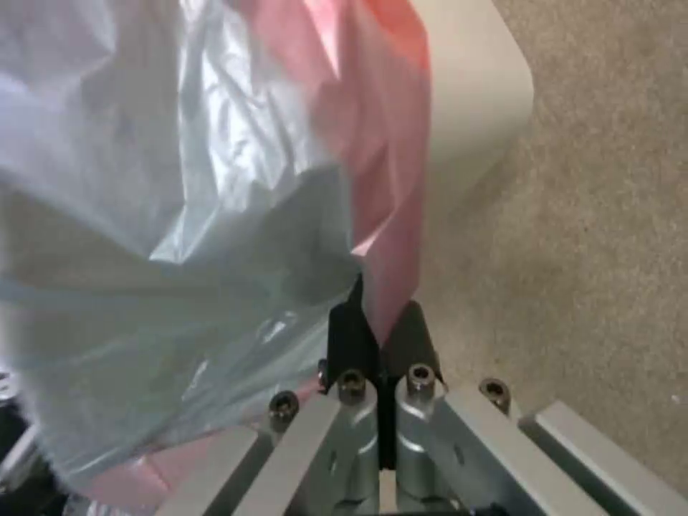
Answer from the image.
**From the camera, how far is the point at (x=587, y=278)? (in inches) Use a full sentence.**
Seen from the camera, the point at (x=587, y=278) lies at a depth of 14.6 in.

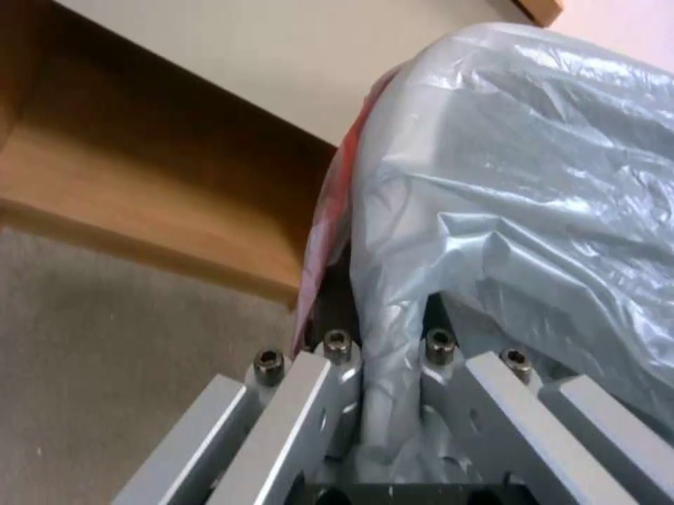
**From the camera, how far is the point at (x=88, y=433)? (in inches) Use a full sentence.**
Seen from the camera, the point at (x=88, y=433) lies at a depth of 14.7 in.

